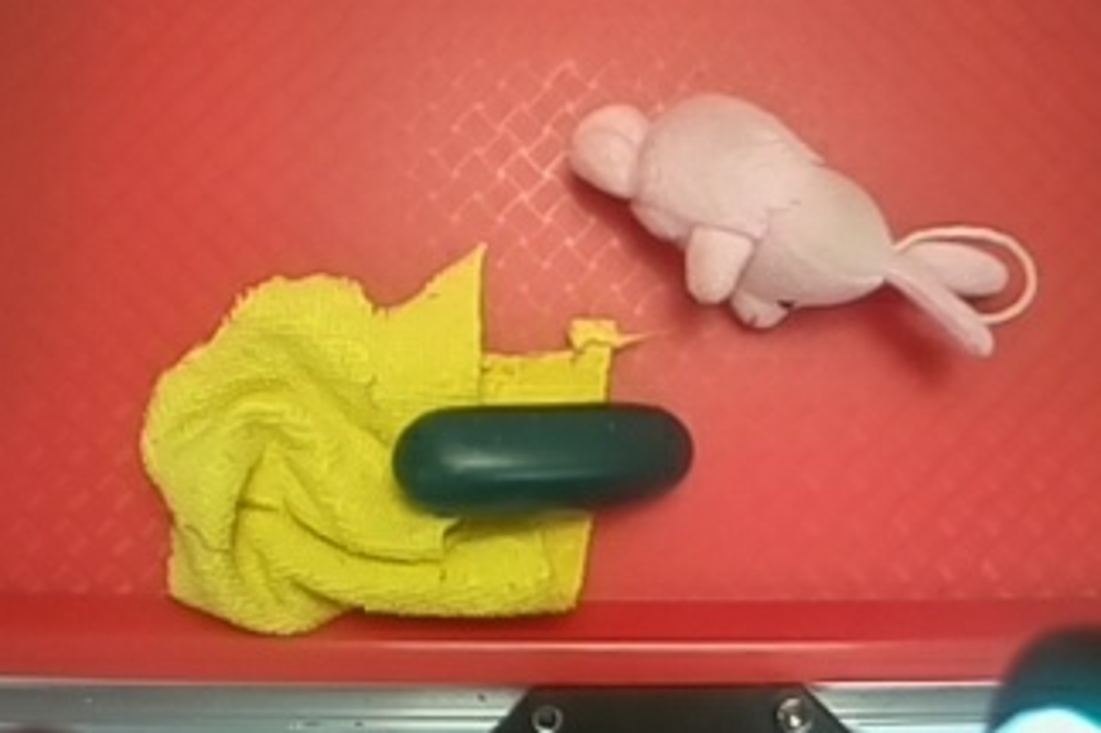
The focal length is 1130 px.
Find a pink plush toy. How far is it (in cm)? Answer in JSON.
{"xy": [778, 213], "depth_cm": 25.7}
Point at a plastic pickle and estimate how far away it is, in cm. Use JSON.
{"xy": [540, 458], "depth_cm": 25.1}
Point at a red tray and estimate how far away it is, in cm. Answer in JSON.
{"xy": [574, 642], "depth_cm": 26.7}
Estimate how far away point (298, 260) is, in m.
0.286
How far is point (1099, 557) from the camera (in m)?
0.290
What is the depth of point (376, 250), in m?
0.287
